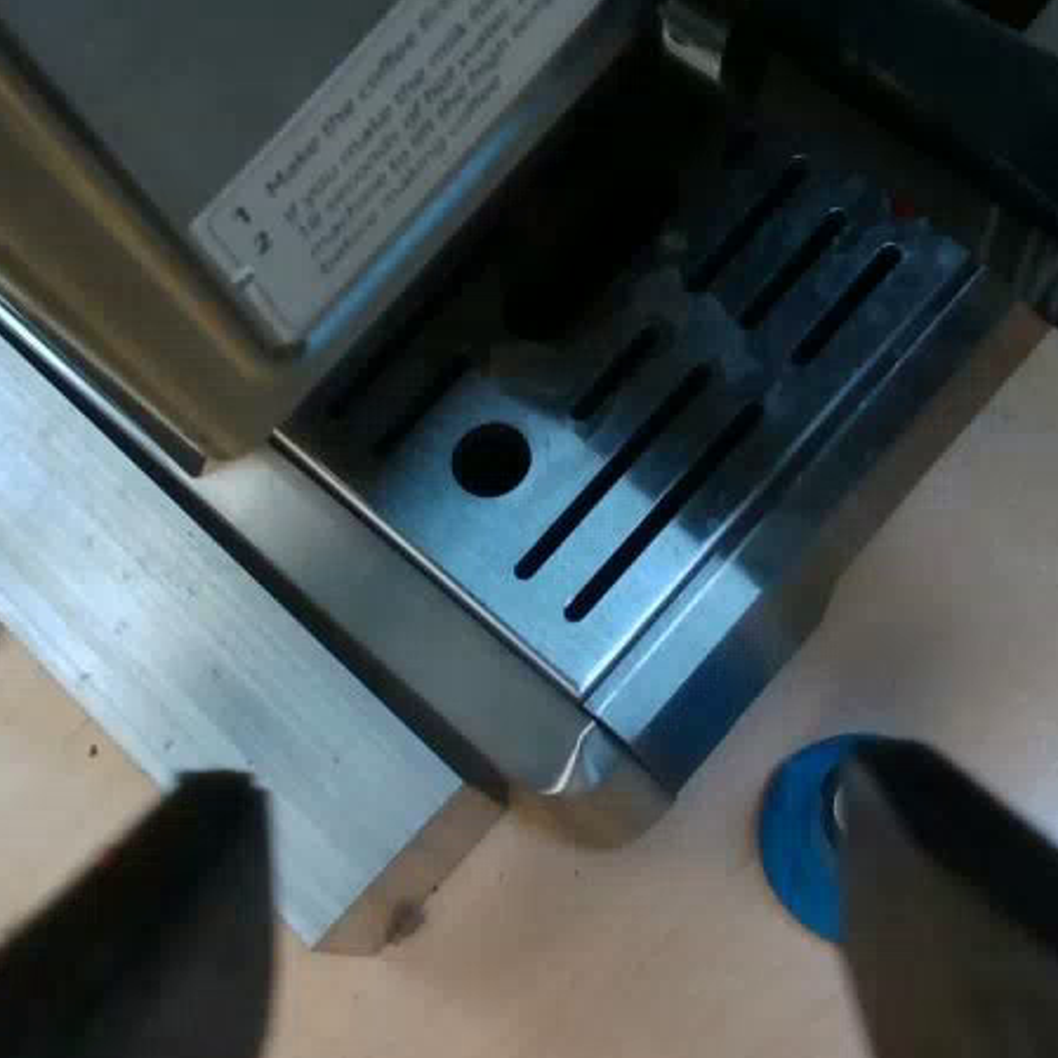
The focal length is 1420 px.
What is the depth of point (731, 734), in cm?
36.2
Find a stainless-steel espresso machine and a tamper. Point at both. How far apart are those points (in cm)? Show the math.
Stainless-steel espresso machine: at (97, 133), depth ≈ 10.9 cm
Tamper: at (799, 828), depth ≈ 33.6 cm
Gap in the image plane ≈ 13.8 cm
Depth gap = 33.6 - 10.9 = 22.7 cm
Distance = √(gap in the image plane² + depth gap²) = √(13.8² + 22.7²) = 26.6 cm
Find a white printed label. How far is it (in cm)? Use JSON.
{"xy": [430, 109], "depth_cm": 14.0}
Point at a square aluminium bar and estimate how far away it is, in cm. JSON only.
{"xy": [55, 580], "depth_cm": 35.4}
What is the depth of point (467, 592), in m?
0.33
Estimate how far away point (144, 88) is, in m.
0.11
